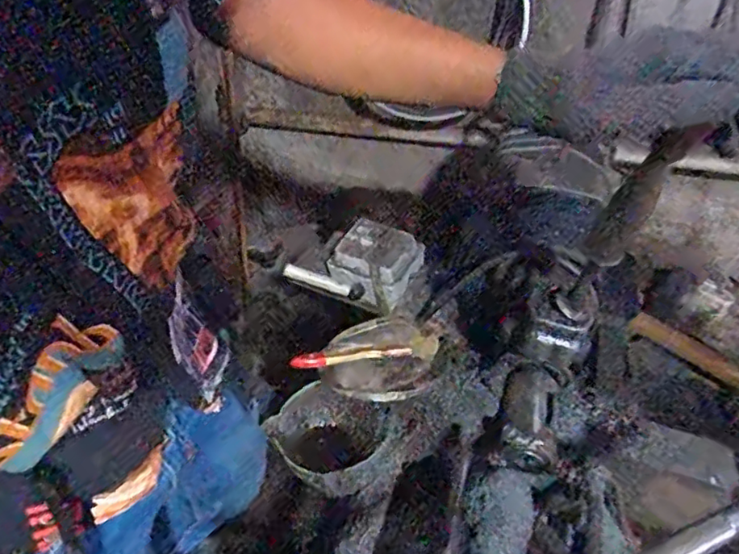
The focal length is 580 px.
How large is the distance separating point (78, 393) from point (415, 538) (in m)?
0.457

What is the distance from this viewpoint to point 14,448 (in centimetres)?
30.0

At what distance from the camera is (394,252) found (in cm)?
89.3

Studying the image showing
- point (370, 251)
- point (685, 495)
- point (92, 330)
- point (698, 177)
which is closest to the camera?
point (92, 330)

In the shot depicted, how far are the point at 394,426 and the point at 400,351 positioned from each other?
0.086 metres

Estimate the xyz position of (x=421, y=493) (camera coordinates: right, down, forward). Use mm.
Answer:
(59, 247, 670)

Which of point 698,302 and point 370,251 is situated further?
point 698,302

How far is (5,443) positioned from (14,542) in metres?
0.187

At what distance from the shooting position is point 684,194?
1492 mm

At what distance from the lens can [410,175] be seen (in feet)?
2.879

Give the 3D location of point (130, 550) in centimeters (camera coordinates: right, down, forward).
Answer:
(-25.5, 29.2, 62.4)

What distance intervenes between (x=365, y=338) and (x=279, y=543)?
9.68 inches

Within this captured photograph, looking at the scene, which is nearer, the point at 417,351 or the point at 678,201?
the point at 417,351

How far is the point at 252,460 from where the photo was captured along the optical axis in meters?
0.673

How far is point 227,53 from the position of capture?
1.444 feet

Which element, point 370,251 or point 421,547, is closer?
point 421,547

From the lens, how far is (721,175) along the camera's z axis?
53.99 inches

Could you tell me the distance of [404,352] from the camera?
0.697 metres

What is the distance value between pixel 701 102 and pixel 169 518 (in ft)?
2.357

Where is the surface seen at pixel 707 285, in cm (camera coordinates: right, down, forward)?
(86.1, 2.0, 148.4)

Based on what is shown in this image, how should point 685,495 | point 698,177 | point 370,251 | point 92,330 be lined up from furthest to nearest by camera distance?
point 698,177, point 370,251, point 685,495, point 92,330

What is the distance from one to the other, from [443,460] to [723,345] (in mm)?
1179

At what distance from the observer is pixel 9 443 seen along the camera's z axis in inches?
11.56
